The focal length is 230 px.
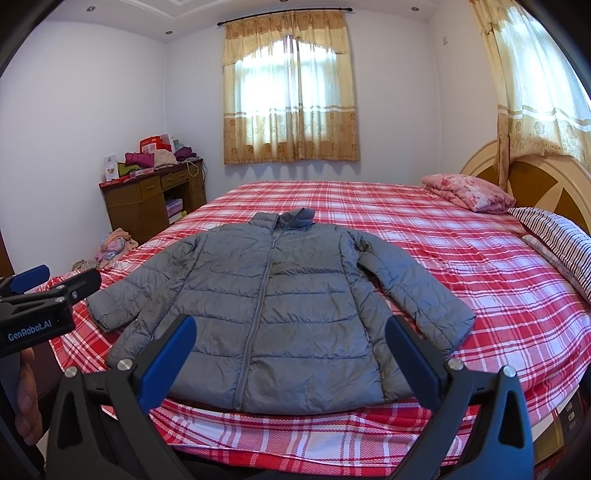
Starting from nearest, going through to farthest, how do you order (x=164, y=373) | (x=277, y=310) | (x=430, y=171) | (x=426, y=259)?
1. (x=164, y=373)
2. (x=277, y=310)
3. (x=426, y=259)
4. (x=430, y=171)

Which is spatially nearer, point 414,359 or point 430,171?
point 414,359

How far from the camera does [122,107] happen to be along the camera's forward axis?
1.532 metres

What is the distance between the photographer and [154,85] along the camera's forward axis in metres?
1.856

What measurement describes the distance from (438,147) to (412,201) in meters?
1.571

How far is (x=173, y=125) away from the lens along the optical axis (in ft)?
7.449

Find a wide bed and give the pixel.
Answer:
(424, 236)

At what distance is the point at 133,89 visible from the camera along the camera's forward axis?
1577 millimetres

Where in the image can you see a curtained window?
(290,88)

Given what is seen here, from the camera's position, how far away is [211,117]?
2195mm

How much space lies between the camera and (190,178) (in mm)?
2243

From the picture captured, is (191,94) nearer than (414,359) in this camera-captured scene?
No

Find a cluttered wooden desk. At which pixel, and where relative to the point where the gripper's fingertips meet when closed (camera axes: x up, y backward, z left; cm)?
(151, 195), offset (53.5, -155.5, 119.7)

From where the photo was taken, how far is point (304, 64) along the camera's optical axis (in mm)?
1761

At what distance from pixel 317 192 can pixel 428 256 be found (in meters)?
0.815

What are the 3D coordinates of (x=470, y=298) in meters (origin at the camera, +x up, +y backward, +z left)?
(-0.097, -0.356, -0.382)

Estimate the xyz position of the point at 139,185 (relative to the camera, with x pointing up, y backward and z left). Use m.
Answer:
(0.551, -1.519, 1.225)

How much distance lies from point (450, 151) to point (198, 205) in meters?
2.805

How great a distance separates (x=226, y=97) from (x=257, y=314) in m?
2.548

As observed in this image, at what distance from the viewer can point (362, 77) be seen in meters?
1.742
